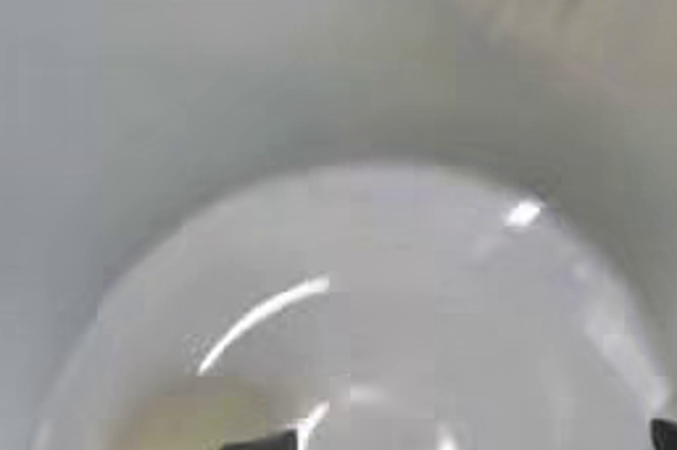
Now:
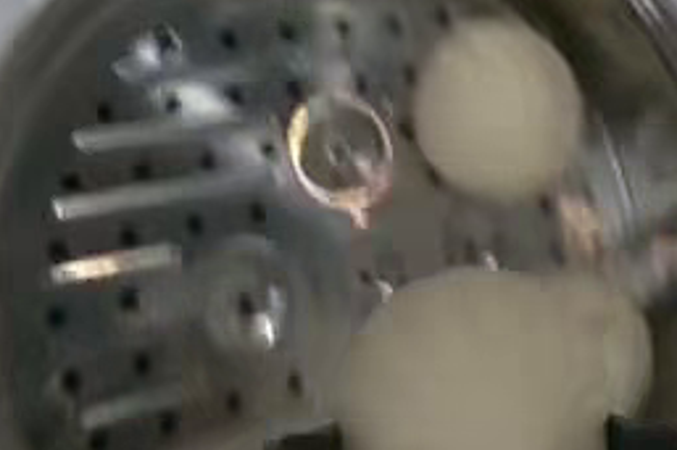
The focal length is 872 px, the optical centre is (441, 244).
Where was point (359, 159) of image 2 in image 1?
out of view
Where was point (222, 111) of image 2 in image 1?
out of view
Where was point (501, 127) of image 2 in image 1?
out of view
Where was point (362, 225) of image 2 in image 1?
out of view
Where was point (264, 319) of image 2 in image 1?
out of view
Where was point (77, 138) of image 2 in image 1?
out of view
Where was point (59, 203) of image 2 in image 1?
out of view
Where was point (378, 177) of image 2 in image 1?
out of view
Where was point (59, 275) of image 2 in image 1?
out of view
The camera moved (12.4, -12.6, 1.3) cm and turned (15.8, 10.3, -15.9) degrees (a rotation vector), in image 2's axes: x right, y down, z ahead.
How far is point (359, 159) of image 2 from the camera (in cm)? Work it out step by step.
Match in image 1: out of view, so can't triangulate
Depth ≈ 36.3 cm
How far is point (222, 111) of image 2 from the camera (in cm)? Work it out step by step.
Match in image 1: out of view, so can't triangulate
Depth ≈ 33.8 cm
